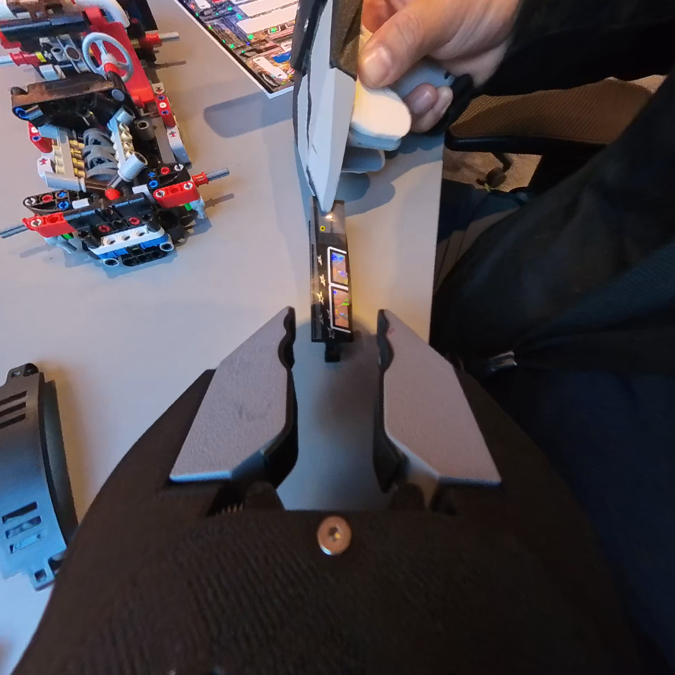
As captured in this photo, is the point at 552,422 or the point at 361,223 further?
the point at 361,223

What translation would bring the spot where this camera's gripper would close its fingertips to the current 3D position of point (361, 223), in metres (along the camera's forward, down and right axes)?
(0.048, -0.066, 0.018)

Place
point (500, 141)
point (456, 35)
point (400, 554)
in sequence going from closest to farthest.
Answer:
point (400, 554) < point (456, 35) < point (500, 141)

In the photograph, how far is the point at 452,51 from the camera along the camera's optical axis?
172 millimetres

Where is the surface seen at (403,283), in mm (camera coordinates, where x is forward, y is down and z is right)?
(185, -35, 43)

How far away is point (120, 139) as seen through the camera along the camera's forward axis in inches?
6.40

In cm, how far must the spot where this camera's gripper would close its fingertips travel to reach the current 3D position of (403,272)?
6.4

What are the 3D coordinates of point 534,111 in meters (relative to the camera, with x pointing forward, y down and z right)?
(0.271, -0.217, 0.189)

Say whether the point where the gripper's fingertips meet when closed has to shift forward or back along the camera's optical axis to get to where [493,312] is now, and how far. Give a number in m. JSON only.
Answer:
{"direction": "forward", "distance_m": 0.021}

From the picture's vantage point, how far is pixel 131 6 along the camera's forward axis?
0.21 meters

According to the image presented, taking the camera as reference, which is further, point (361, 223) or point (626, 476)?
point (361, 223)

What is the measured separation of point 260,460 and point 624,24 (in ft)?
1.07

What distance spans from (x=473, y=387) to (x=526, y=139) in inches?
11.95

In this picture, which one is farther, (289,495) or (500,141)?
(500,141)

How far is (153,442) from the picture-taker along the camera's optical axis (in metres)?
0.07

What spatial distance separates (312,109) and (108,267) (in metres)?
0.15

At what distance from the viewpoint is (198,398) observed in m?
0.08

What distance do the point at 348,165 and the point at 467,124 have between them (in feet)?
0.54

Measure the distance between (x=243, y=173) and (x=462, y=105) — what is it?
0.551 ft

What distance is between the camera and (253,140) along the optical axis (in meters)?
0.22

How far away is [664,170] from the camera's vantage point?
121 millimetres

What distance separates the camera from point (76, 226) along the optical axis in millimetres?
150

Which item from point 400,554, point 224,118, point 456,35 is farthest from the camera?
point 224,118

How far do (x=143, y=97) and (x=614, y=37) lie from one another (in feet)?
1.05

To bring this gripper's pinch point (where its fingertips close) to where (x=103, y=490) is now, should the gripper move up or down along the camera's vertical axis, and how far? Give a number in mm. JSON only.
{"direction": "down", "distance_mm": 47}

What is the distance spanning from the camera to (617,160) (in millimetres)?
143

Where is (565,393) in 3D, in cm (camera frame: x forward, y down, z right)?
(13.2, 2.6, 10.7)
